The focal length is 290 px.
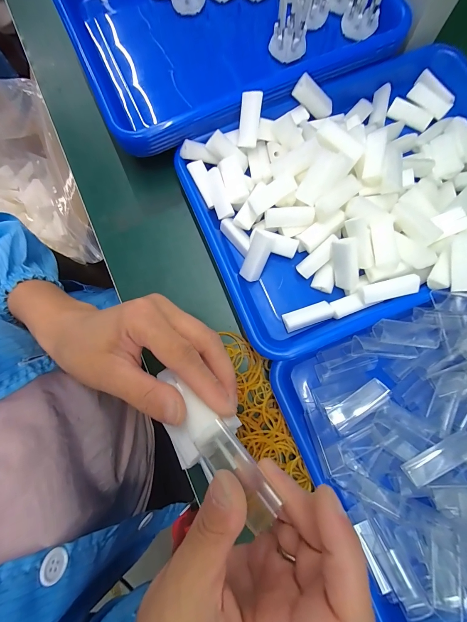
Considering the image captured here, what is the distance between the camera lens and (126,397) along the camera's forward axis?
171 millimetres

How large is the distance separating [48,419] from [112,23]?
1.531ft

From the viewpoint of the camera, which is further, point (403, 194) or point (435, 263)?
point (403, 194)

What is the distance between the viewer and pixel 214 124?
0.291 m

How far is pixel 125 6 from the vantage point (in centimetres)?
35.1

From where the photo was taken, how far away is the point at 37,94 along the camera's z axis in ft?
1.396

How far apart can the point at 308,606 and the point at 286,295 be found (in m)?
0.222

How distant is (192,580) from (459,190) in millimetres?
370

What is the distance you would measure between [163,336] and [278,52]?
339 mm

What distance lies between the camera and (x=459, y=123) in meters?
0.284

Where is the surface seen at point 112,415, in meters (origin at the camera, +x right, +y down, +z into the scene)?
(-0.137, 0.119, 0.326)

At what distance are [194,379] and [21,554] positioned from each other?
164 mm

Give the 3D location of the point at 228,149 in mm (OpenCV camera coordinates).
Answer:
(-5, -159, 282)

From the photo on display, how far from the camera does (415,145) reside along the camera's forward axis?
0.997 ft

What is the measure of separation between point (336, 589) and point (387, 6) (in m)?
0.472

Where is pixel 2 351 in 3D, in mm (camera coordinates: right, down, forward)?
(-163, 28, 202)

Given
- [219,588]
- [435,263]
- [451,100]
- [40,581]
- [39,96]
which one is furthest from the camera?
[39,96]

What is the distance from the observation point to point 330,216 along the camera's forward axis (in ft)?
0.868

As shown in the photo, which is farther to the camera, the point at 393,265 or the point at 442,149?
the point at 442,149

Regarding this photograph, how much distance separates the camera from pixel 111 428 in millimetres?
320

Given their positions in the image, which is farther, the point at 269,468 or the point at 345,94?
the point at 345,94

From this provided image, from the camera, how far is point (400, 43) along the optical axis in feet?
0.990

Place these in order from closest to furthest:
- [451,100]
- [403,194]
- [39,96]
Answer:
[403,194]
[451,100]
[39,96]
